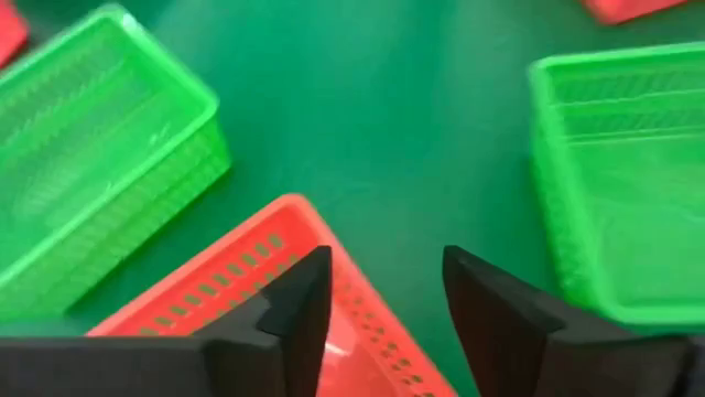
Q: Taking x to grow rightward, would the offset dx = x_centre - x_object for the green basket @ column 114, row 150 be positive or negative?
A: positive
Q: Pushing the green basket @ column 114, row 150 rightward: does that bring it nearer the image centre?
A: yes
